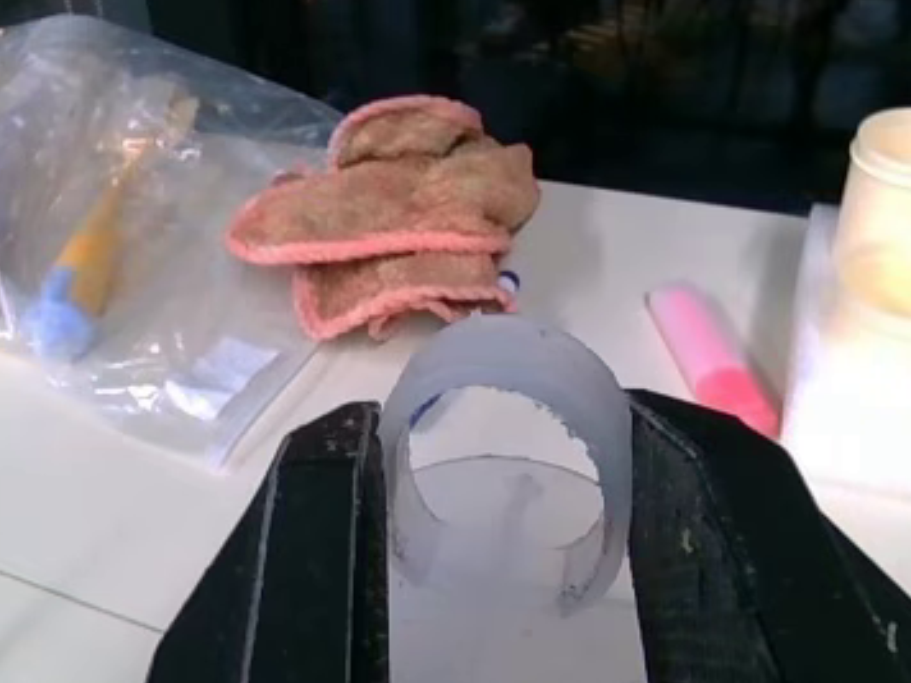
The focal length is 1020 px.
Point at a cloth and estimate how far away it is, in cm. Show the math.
Pixel: (395, 213)
Opposite edges: (232, 251), (537, 185)
Size in pixels = √((537 - 232)² + (251 - 185)²) = 312 px
Physical size ≈ 17.4 cm
Distance = focal length × physical size / size in pixels = 1020 × 17.4 / 312 = 56.9 cm
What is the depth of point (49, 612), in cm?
40.2
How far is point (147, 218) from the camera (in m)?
0.581
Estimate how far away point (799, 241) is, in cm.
55.5
